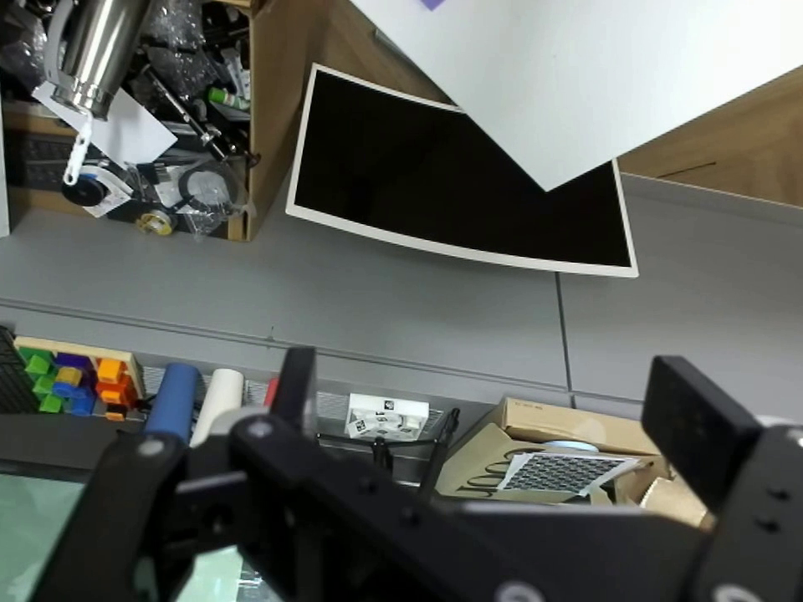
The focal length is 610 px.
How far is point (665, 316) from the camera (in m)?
1.440
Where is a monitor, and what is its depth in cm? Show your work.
Location: (448, 184)
Edge pixels: (298, 137), (631, 235)
Apparent size = sqrt((631 - 298)**2 + (235 - 137)**2) = 347 px
Real size ~ 73.0 cm
Depth = focal length * real size / apparent size = 610 * 73.0 / 347 = 128.3 cm
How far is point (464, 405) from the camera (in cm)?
122.0
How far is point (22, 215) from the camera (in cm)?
124.1
